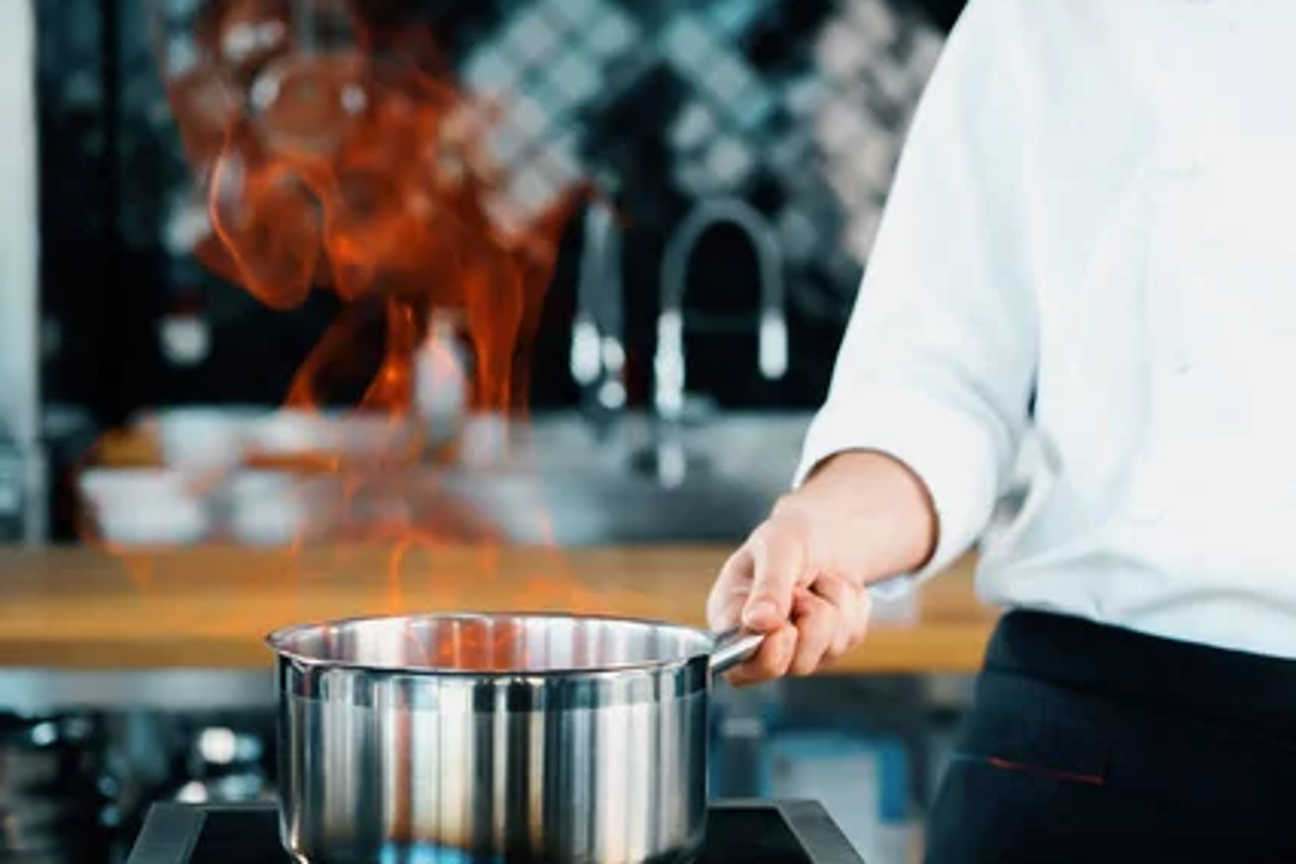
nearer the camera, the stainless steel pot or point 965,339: The stainless steel pot.
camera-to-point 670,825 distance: 1.48 m.
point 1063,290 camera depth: 2.07 m.
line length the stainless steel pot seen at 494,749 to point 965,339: 0.71 m.
